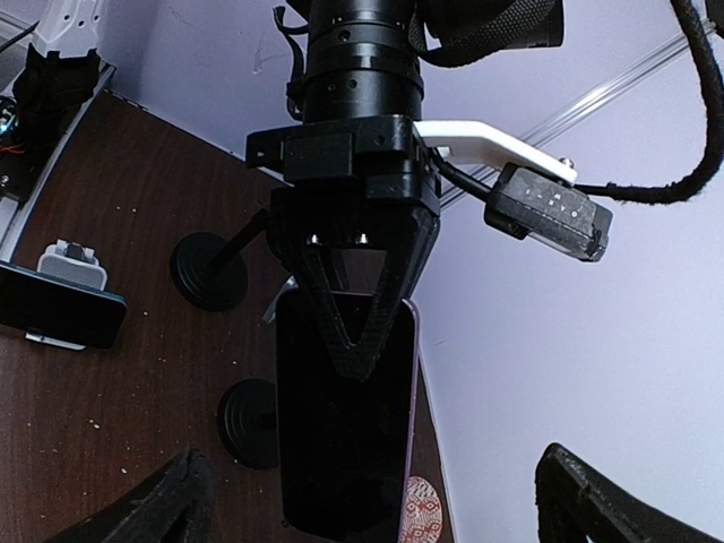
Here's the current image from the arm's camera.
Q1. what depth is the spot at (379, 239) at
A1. 15 centimetres.

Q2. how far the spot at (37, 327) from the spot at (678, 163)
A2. 96 centimetres.

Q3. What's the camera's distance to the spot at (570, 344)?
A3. 60 centimetres.

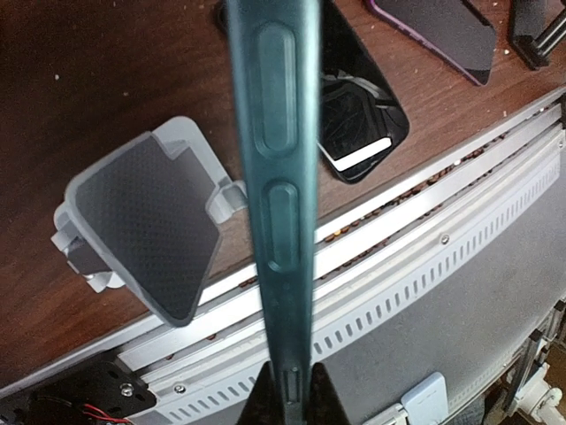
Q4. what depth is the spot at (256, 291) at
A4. 21 centimetres.

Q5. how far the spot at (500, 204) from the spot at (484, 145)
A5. 8 centimetres.

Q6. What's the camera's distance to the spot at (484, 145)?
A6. 26 centimetres.

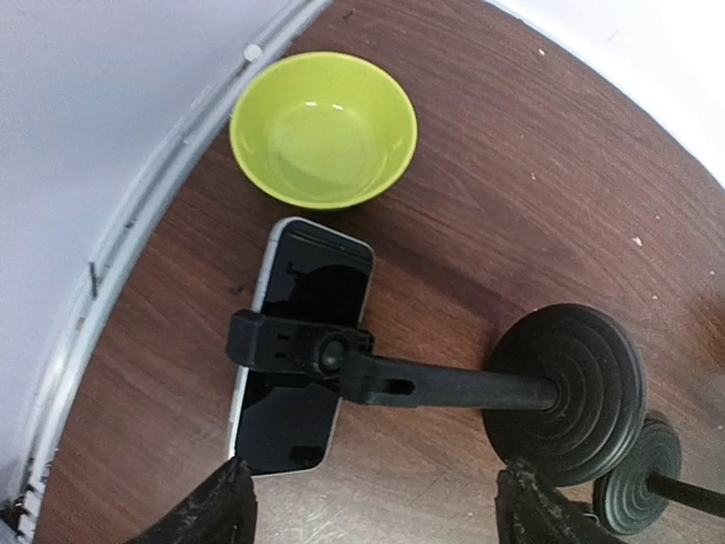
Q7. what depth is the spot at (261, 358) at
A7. 17 centimetres.

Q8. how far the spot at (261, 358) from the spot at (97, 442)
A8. 17 centimetres.

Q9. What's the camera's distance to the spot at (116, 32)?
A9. 17 centimetres.

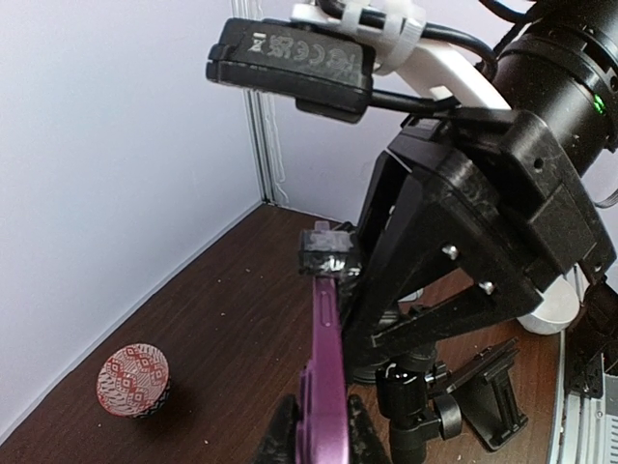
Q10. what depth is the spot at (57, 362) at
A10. 42 centimetres.

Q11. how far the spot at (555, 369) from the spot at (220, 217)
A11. 74 centimetres.

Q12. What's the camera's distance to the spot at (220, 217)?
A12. 74 centimetres.

